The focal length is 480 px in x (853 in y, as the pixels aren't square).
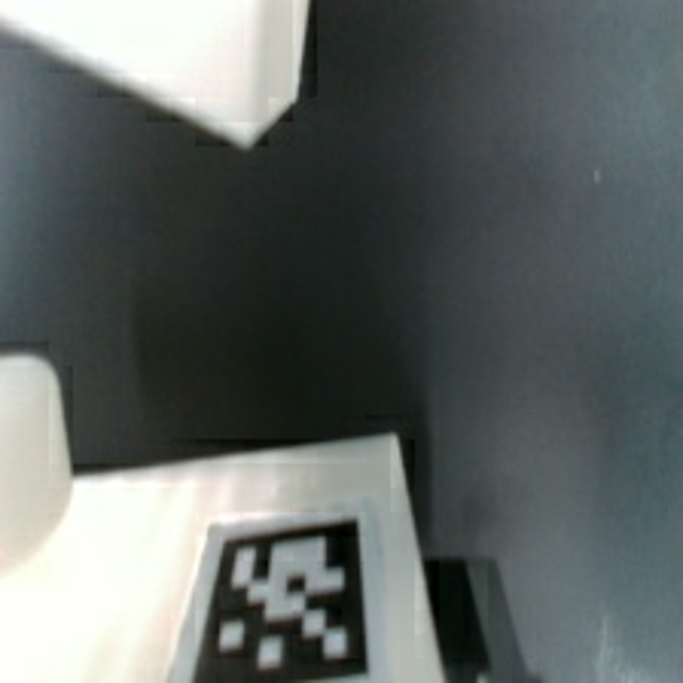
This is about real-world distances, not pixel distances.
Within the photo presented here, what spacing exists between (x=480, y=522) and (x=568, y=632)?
2.3cm

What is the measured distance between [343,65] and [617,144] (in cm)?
4.6

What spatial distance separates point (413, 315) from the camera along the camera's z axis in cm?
8.3

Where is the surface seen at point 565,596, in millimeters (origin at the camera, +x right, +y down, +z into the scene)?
(42, 28, 94)

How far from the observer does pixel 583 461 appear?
89 millimetres

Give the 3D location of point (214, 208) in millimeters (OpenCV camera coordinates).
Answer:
(-22, -12, 79)

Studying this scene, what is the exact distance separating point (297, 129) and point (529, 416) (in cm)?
5.0

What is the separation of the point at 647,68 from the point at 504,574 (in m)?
0.055

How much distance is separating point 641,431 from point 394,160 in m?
0.054

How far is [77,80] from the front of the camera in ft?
0.247

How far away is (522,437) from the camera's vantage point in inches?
3.46

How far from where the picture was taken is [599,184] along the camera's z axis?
0.264 feet

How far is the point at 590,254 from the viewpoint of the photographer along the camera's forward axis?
82 millimetres

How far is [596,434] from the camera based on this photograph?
0.289 feet

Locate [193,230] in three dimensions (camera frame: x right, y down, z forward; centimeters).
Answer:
(-2.5, -1.0, 8.0)

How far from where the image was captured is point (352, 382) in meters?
0.085

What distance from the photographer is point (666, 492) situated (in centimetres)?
9.1

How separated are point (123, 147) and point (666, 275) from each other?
0.092m
